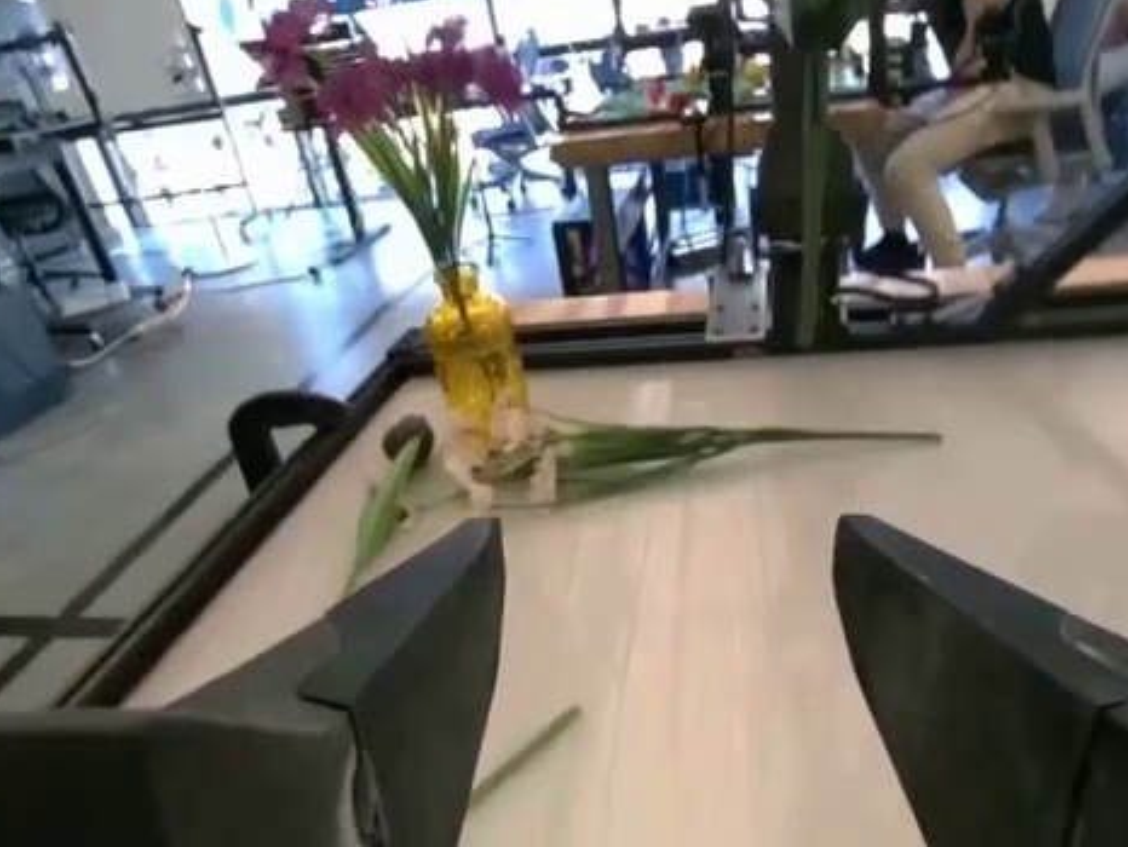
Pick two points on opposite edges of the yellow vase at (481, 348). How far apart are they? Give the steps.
True span ≈ 6.2 cm
Edges: (436, 360), (514, 341)
Apparent span = √((514 − 436)² + (360 − 341)²) = 80 px
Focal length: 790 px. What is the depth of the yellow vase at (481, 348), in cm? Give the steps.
Distance = focal length × true span / apparent span = 790 × 6.2 / 80 = 61.2 cm
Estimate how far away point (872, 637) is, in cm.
9.3
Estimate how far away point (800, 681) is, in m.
0.35
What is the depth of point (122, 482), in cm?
246.2
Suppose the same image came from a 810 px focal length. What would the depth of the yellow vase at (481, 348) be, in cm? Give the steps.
Distance = focal length × true span / apparent span = 810 × 6.2 / 80 = 62.8 cm
